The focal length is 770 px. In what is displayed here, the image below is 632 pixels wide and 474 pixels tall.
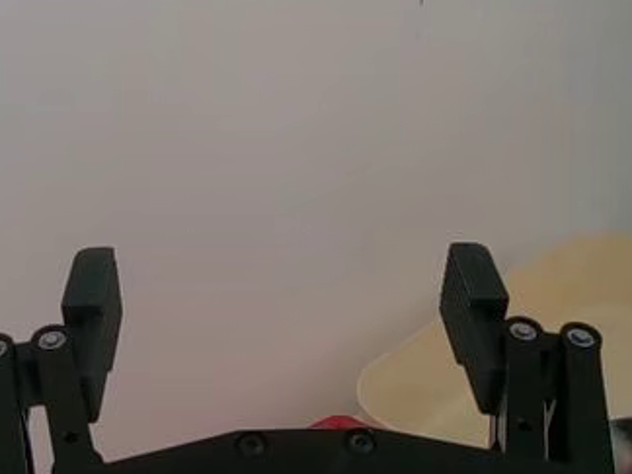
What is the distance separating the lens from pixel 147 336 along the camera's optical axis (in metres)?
0.462

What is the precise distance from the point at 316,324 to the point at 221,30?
23.0 cm

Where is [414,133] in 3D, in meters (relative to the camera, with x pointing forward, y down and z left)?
(0.597, -0.080, -0.076)

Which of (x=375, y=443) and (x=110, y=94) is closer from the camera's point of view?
(x=375, y=443)

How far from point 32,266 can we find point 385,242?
11.42 inches

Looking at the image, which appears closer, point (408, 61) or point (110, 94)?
point (110, 94)

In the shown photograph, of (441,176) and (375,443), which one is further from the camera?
(441,176)

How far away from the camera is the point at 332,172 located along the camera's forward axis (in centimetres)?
54.6

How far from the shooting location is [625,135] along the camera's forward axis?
0.827 metres

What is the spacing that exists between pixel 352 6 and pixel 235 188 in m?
0.149

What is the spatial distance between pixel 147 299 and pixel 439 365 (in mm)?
269

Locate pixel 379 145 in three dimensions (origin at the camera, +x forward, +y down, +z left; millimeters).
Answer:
(572, -68, -47)

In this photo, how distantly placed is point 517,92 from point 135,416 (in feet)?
1.396

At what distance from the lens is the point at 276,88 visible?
48.9 cm

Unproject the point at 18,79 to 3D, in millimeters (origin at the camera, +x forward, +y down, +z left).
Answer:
(371, -79, 148)

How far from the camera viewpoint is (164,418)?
48.4cm

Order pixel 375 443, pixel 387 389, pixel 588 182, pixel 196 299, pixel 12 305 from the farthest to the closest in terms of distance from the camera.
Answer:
1. pixel 588 182
2. pixel 387 389
3. pixel 196 299
4. pixel 12 305
5. pixel 375 443

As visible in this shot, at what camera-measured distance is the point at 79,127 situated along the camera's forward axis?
1.313ft

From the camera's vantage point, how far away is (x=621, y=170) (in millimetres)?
839

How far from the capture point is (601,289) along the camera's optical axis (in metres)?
0.753

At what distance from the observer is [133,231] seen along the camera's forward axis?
439mm

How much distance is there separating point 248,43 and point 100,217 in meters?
0.140

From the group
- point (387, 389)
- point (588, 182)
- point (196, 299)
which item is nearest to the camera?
point (196, 299)
